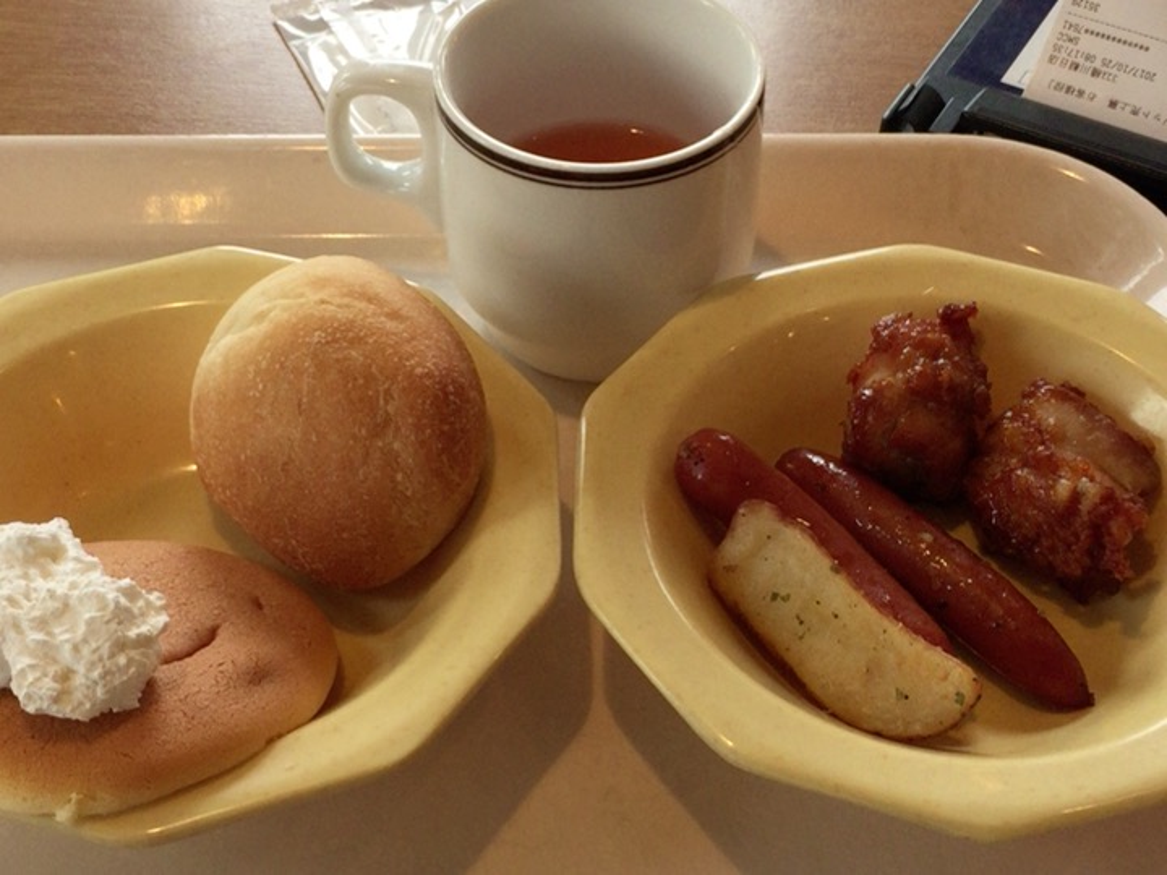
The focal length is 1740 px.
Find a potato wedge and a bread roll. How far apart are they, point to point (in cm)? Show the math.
Potato wedge: pixel (837, 631), depth ≈ 38.7 cm
Bread roll: pixel (337, 422), depth ≈ 39.7 cm
Difference across the image ≈ 12.1 cm
Depth difference = 39.7 − 38.7 = 1.0 cm
Straight-line distance = √(difference across the image² + depth difference²) = √(12.1² + 1.0²) = 12.1 cm
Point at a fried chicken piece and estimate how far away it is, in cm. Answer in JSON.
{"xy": [1062, 490], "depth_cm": 40.1}
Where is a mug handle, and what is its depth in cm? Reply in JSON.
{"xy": [360, 157], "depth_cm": 46.7}
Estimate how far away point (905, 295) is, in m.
0.441
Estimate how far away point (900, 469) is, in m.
0.421
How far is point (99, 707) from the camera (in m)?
0.358
